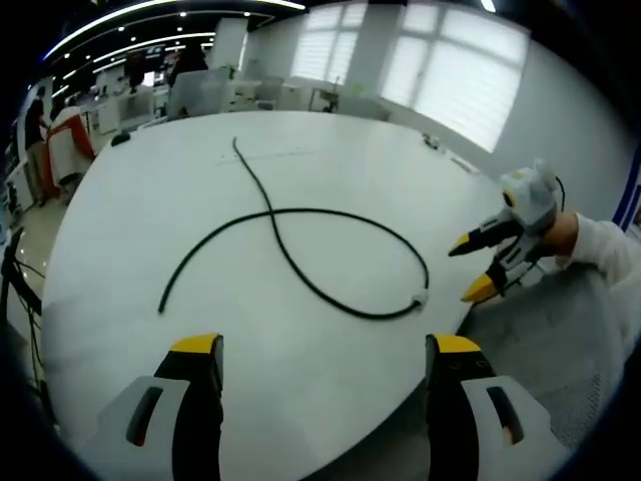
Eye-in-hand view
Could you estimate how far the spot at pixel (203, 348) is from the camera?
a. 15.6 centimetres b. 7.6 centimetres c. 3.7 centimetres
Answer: b
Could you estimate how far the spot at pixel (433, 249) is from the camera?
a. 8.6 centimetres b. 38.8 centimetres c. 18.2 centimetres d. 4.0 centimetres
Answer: b
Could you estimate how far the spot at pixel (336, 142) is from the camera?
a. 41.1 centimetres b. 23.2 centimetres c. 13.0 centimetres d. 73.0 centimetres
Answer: d
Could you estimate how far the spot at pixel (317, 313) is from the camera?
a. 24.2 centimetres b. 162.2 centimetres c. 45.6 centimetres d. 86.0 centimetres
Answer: a
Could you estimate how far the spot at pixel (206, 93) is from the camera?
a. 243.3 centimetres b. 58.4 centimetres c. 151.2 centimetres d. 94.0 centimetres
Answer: d
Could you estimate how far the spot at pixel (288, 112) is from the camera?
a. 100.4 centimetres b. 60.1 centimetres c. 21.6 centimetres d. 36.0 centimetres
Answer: a
